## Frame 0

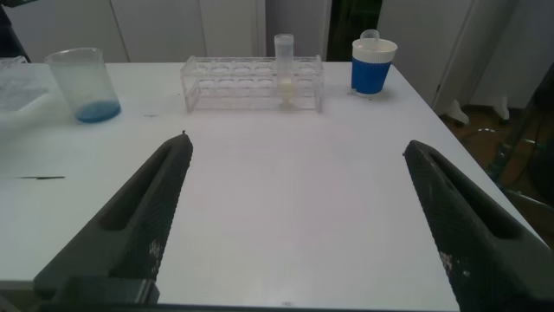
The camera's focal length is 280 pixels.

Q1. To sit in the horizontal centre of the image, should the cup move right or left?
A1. left

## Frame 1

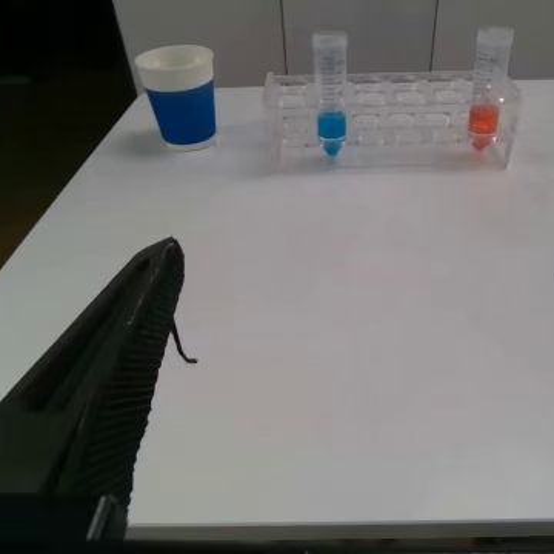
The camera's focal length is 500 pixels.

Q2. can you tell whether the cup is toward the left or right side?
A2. left

